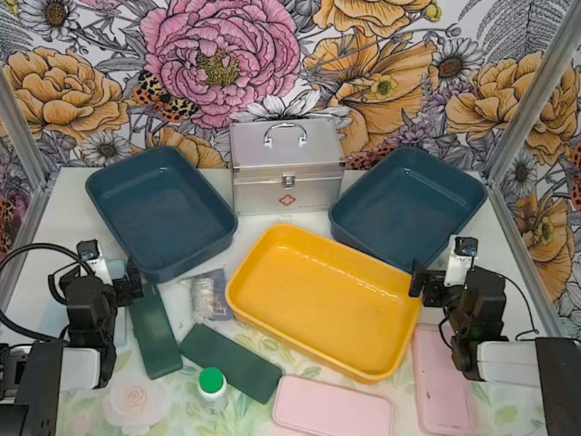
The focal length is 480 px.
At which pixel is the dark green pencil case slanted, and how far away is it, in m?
(253, 376), 0.882 m
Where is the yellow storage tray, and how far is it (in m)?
(287, 281), 1.027 m
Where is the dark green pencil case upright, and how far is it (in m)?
(160, 354), 0.914 m
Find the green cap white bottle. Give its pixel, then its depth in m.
(212, 382), 0.792 m
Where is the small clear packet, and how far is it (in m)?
(211, 300), 0.965 m
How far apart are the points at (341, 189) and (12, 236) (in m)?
0.79
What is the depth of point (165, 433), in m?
0.84
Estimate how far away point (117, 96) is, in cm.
110.1
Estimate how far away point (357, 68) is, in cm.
104.6
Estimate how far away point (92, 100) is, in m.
1.11
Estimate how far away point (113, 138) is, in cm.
119.8
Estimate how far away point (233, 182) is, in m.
1.07
